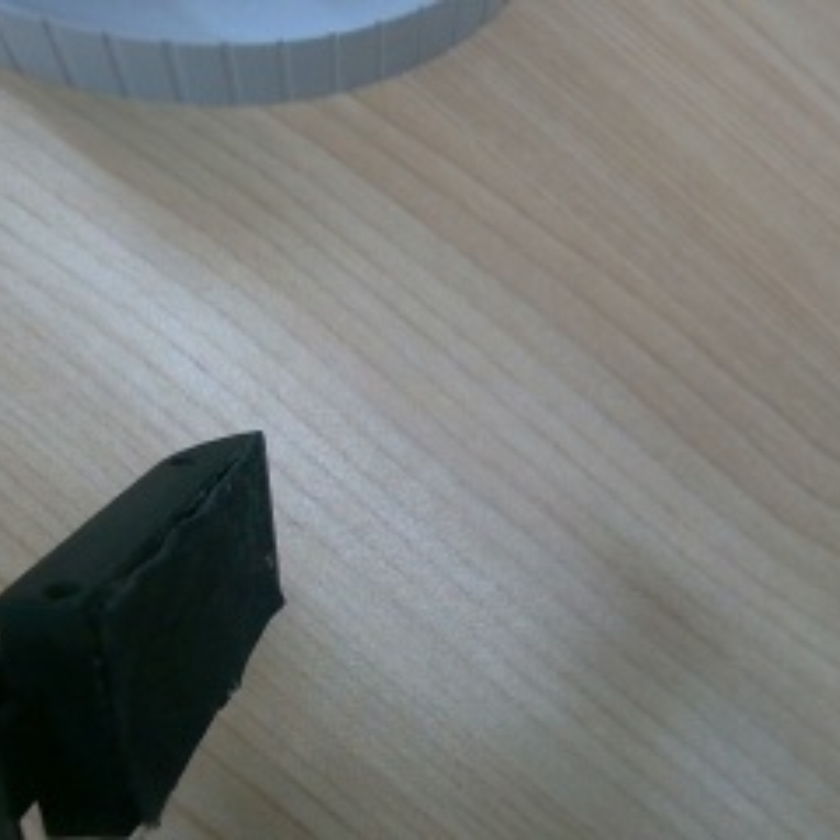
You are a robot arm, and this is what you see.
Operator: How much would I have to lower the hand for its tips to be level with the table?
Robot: The tips are 2.6 cm up.
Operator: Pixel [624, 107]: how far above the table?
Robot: It's 0.0 cm up.
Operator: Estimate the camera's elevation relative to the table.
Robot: The camera is at 12.9 cm.
